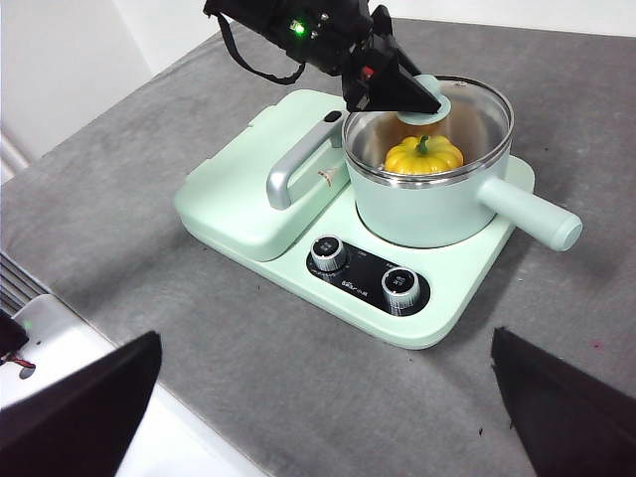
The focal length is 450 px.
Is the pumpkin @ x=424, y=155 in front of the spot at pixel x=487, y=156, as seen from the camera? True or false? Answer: False.
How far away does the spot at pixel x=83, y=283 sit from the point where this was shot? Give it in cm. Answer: Somewhere near 59.5 cm.
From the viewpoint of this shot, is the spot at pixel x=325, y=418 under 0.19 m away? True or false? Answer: False.
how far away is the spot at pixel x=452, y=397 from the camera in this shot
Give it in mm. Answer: I'd estimate 397 mm.
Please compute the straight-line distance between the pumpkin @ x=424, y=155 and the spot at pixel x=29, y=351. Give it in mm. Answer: Approximately 507 mm.
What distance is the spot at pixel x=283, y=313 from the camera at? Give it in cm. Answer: 49.4 cm from the camera.
